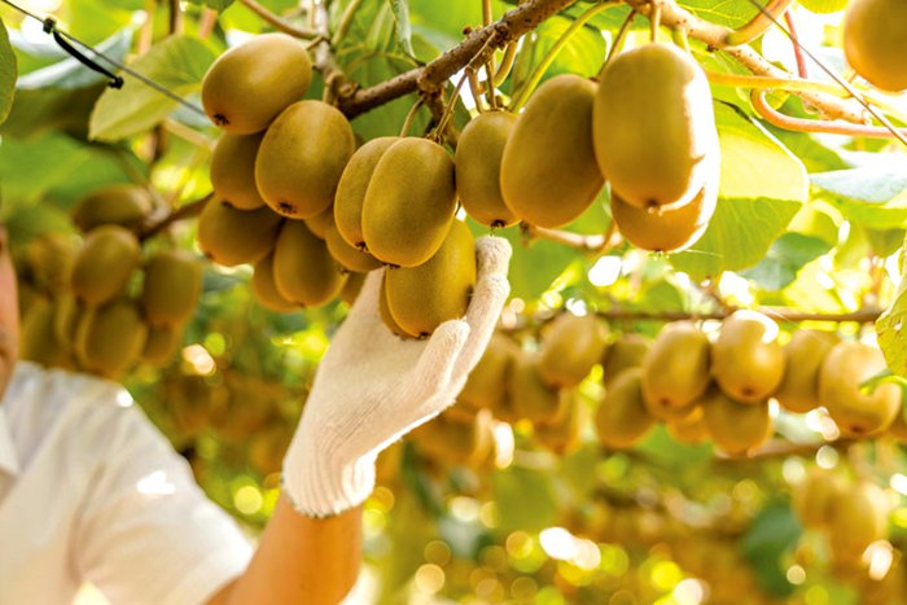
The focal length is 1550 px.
Query: Between the white knit glove and the kiwifruit at (654,126), which is nearer the lens? Use a full sentence.
Result: Weighing the kiwifruit at (654,126) against the white knit glove for camera distance, the nearer is the kiwifruit.
Query: is the spot at pixel (724,246) closer than 2 meters to the camera
Result: Yes
Query: Quick sanity check: the cluster of kiwifruit at (328,197) more than 0.35 meters out from the camera?
Result: Yes
Query: In this picture, how far from the camera is the green leaf at (746,198), in meters? Roughly is fine. Use a full sentence.
Result: Seen from the camera, the green leaf at (746,198) lies at a depth of 0.91 meters.
Query: Camera-to-hanging fruit cluster at (105,290) range, in meters? Roughly is fine. Use a full sentence.
Result: The range from the camera to the hanging fruit cluster at (105,290) is 1.22 meters.
Query: Say the depth of the spot at pixel (443,285). Use meters. Roughly is fine. Use a full sentence.
Result: Measured from the camera, the spot at pixel (443,285) is 0.78 meters away.
Query: How far away does the spot at pixel (671,377) sit from the point where this was shot, in meters? Roughly is fine. Use a full sentence.
Result: Looking through the camera, the spot at pixel (671,377) is about 1.08 meters away.
Query: Please estimate how far the kiwifruit at (654,126) lies from the white knit glove at (385,389). Use meters. Roughly is fine. Use a full sentence.
Result: A straight line from the kiwifruit at (654,126) to the white knit glove at (385,389) would be 0.27 meters long.
